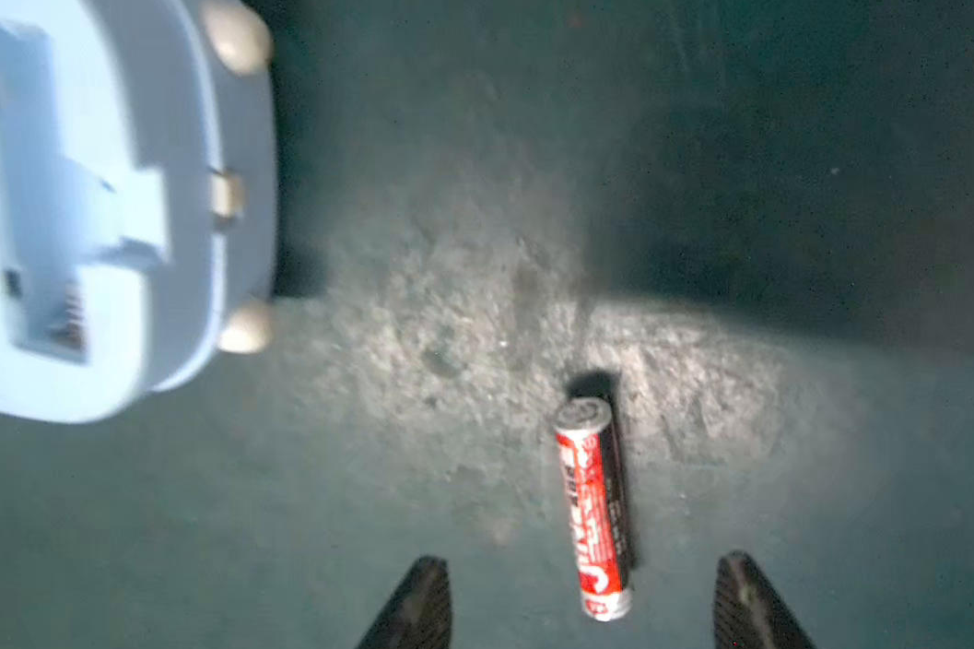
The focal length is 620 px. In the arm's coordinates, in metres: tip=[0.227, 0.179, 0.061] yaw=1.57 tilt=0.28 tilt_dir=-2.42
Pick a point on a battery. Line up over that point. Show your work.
Battery: pixel (591, 509)
Spot straight below the gripper: (606, 433)
Gap right in the image ≈ -0.003 m
Gap up in the image ≈ -0.017 m
Image right, in the arm's axes = (cos(yaw), sin(yaw)) = (cos(1.57), sin(1.57)) = (0.001, 1.000)
Image up, in the arm's axes = (-sin(yaw), cos(yaw)) = (-1.000, 0.001)
Move = gap right × image right + gap up × image up = -0.003 × (0.001, 1.000) + (-0.017) × (-1.000, 0.001) = (0.017, -0.003) m
New position = tip + move = (0.227, 0.179) + (0.017, -0.003) = (0.244, 0.176) m
Distance to move = √(0.017² + (-0.003)²) = 0.017 m
Lined up before moving (within 0.02 m)? 0.017 < 0.02, so yes
